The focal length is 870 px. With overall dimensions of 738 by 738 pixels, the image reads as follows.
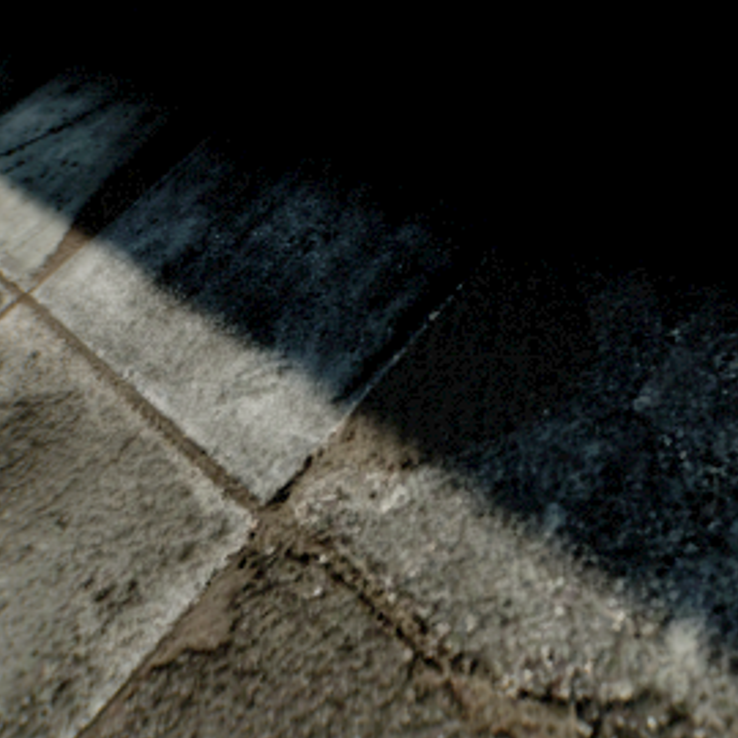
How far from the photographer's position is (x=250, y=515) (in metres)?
2.43

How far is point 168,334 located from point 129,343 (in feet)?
0.54

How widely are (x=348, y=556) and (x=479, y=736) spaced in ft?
1.80

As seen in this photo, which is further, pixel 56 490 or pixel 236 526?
pixel 56 490

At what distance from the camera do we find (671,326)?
210 cm

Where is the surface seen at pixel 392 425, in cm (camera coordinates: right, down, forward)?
(8, 13, 237)

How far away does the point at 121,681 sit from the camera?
2.32 meters

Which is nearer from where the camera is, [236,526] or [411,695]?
[411,695]

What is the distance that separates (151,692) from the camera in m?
2.25

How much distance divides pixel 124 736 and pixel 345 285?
1.32 meters

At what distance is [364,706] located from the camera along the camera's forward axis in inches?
76.8

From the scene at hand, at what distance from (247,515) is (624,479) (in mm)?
1014

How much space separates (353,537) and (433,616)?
317 mm

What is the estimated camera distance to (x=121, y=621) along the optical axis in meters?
2.43

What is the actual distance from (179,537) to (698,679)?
141cm

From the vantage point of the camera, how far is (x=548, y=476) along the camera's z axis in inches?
80.3

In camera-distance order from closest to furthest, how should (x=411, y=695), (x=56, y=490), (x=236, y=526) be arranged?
1. (x=411, y=695)
2. (x=236, y=526)
3. (x=56, y=490)

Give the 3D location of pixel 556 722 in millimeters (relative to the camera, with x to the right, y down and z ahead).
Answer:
(366, 653, 1727)

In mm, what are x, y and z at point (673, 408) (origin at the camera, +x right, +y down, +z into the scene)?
(709, 87, 1971)

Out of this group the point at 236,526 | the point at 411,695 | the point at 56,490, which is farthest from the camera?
the point at 56,490

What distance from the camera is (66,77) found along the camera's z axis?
17.2ft

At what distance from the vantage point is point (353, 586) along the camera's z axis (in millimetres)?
2138
